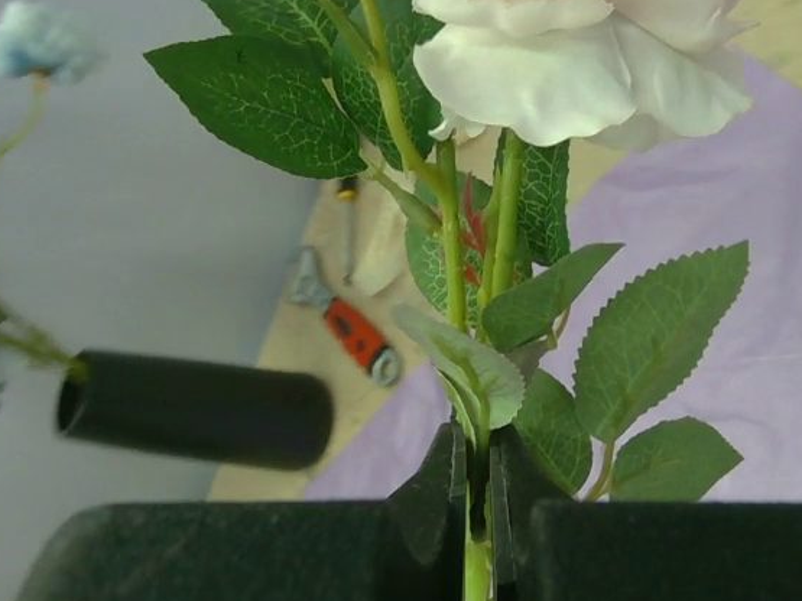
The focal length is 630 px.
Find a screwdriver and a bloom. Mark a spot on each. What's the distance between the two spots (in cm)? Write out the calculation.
Screwdriver: pixel (348, 262), depth ≈ 65.8 cm
Bloom: pixel (42, 42), depth ≈ 39.0 cm
Offset across the image ≈ 18.7 cm
Depth offset = 65.8 − 39.0 = 26.8 cm
Distance = √(offset across the image² + depth offset²) = √(18.7² + 26.8²) = 32.7 cm
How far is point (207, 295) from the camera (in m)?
0.715
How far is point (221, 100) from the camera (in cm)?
12.6
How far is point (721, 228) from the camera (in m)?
0.385
